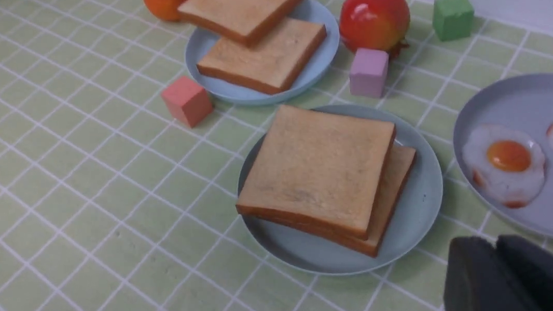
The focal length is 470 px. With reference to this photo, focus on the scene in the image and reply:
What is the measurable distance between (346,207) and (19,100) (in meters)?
0.45

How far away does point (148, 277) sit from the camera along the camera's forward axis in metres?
0.42

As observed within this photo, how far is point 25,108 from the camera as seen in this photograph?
592 millimetres

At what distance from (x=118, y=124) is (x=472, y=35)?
420 mm

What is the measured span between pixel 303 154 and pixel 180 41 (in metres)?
0.29

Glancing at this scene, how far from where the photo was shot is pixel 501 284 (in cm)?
8.9

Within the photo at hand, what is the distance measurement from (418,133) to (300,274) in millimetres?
172

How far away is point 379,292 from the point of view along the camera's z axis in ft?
1.23

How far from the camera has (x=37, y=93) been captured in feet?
1.99

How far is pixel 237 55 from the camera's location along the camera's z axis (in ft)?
1.82

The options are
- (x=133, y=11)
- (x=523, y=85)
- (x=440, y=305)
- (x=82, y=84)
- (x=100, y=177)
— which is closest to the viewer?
(x=440, y=305)

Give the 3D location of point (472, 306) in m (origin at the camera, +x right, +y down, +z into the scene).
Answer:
(0.036, 0.027, 0.084)

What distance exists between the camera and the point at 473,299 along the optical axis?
0.09 metres

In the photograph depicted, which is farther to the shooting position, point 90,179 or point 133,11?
point 133,11

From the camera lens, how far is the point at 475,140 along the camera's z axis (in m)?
0.44

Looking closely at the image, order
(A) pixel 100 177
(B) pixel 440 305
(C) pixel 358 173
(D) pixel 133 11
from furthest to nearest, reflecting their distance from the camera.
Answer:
(D) pixel 133 11 → (A) pixel 100 177 → (C) pixel 358 173 → (B) pixel 440 305

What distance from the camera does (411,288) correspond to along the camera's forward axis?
373mm

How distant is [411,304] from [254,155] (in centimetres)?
19.9

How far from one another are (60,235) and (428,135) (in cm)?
37.2

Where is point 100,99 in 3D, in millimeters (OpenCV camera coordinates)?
(-210, -68, 579)

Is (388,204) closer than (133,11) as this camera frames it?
Yes

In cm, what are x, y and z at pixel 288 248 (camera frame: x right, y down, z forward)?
(1.1, 8.2, 41.3)

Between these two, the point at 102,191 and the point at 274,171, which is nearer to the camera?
the point at 274,171
